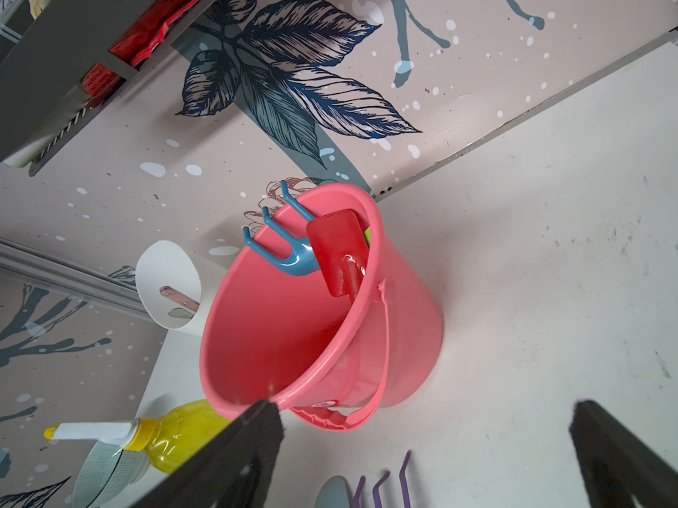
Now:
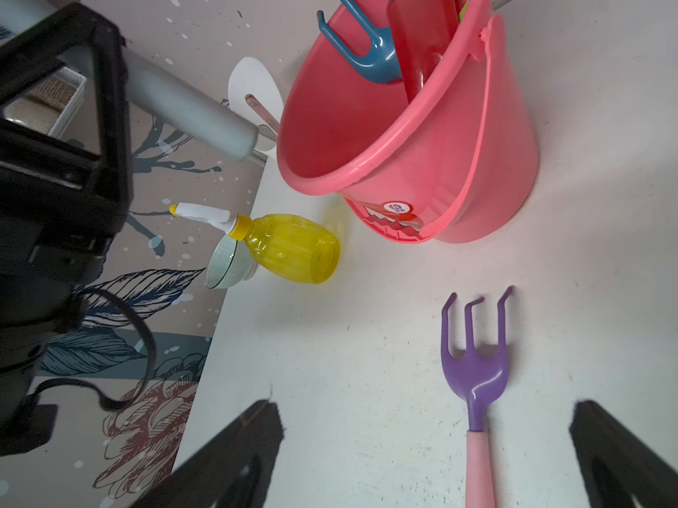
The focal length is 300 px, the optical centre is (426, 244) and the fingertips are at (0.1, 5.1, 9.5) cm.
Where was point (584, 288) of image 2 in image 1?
[494, 441]
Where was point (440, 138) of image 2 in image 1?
[356, 353]
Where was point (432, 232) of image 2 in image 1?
[358, 420]
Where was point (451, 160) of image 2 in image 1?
[367, 362]
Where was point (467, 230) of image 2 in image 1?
[392, 397]
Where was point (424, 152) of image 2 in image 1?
[343, 366]
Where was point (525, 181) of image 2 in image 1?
[434, 346]
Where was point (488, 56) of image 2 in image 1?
[385, 303]
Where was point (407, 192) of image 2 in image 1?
[331, 393]
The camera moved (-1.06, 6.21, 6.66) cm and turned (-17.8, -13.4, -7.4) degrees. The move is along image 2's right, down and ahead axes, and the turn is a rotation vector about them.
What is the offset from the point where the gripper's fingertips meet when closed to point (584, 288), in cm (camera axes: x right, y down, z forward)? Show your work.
Match in image 1: (494, 441)
Lens distortion: small, but non-square pixels can throw off triangulation
Depth by eye ≈ 24.9 cm
Right of the camera ≈ 13.2 cm
Down from the camera ≈ 3.5 cm
From the fingertips = (right, down, depth) - fingertips = (13.2, 3.5, 24.9) - (0.1, 5.1, 9.5) = (13.1, -1.6, 15.4) cm
Between the fingers? no
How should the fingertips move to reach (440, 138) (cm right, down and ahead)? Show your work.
Match in image 1: (356, 353)
Lens distortion: small, but non-square pixels can throw off triangulation
Depth by eye ≈ 19.0 cm
Right of the camera ≈ 0.9 cm
Down from the camera ≈ -6.2 cm
From the fingertips = (right, down, depth) - fingertips = (0.9, -6.2, 19.0) - (0.1, 5.1, 9.5) = (0.8, -11.3, 9.5) cm
Between the fingers? no
